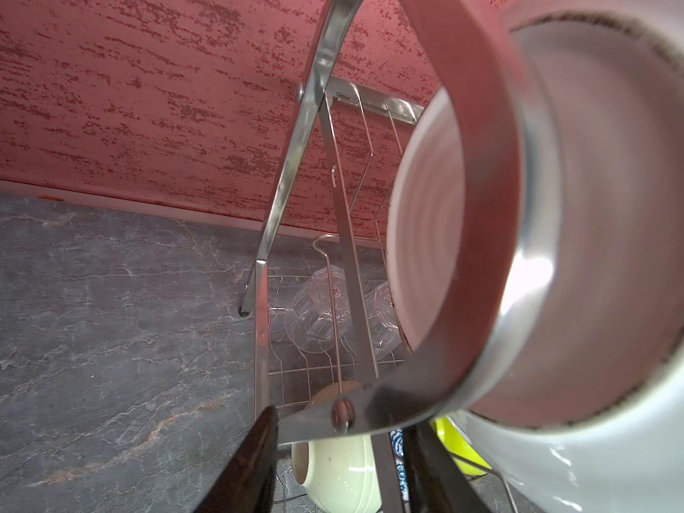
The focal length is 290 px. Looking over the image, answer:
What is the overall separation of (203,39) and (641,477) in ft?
1.280

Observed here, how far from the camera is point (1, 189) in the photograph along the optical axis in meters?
0.372

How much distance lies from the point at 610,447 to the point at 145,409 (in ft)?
1.327

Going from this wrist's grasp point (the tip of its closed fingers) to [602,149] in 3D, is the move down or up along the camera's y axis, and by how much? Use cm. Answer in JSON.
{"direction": "up", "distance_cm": 7.6}

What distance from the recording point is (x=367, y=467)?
10.02 inches

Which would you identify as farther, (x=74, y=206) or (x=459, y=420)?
(x=74, y=206)

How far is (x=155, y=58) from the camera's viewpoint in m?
0.294

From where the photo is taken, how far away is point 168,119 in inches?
13.75

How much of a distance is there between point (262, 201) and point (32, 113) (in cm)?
28.2

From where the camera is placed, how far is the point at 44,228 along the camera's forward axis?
37.1 centimetres

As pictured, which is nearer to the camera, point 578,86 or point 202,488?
point 578,86

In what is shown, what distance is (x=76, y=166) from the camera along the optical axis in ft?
1.288

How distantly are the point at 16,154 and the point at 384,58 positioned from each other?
0.477 m

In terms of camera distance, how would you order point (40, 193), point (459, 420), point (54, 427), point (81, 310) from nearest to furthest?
point (459, 420) < point (54, 427) < point (81, 310) < point (40, 193)

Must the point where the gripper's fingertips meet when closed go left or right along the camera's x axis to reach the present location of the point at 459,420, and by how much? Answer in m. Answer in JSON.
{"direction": "right", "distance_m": 0.047}

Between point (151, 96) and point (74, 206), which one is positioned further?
point (74, 206)

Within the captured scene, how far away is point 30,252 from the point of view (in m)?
0.353

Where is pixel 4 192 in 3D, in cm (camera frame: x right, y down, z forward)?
(-44.0, -7.8, 37.1)

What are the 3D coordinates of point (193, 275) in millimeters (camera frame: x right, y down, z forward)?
(-217, 26, 421)

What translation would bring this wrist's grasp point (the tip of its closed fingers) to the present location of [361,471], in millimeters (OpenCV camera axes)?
(19, 126, 159)

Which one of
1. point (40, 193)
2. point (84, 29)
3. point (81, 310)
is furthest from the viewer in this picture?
point (40, 193)

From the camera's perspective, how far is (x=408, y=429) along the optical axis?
82 mm

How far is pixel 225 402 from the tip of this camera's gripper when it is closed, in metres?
0.328

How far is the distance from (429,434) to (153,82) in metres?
0.396

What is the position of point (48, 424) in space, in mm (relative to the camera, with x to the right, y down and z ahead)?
(-298, 160, 291)

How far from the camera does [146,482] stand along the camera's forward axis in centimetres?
30.0

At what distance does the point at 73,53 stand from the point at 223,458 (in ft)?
1.415
